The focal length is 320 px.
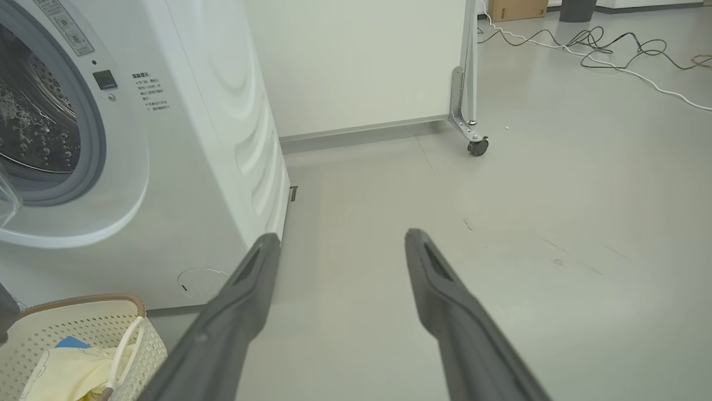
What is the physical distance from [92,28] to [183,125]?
0.443 feet

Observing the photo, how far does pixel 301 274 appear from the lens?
0.704 meters

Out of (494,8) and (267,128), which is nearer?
(267,128)

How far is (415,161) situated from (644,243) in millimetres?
585

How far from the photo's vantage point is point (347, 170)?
3.415 ft

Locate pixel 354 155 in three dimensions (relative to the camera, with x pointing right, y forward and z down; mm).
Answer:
(-8, 1108, -154)

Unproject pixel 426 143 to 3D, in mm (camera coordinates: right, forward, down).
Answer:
(242, 1117, -196)

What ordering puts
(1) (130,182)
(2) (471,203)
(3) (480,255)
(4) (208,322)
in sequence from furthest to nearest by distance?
(2) (471,203) → (3) (480,255) → (1) (130,182) → (4) (208,322)

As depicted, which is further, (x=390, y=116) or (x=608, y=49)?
(x=608, y=49)

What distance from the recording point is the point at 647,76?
136.7cm

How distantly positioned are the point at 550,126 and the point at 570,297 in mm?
725

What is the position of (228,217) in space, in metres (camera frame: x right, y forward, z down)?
(-0.201, 0.497, 0.028)

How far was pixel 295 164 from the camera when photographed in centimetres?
111.0

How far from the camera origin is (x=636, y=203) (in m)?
0.770

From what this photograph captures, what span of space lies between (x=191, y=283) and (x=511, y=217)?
2.350ft

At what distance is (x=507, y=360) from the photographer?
0.068 m

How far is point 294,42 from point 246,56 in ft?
1.046

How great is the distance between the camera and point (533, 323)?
0.564 m

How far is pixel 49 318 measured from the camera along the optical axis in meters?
0.530

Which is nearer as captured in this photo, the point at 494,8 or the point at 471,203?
the point at 471,203

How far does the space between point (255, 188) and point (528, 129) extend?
0.956 m

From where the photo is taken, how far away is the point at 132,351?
0.451m

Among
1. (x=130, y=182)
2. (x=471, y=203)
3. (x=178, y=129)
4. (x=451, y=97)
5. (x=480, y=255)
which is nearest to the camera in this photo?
(x=178, y=129)
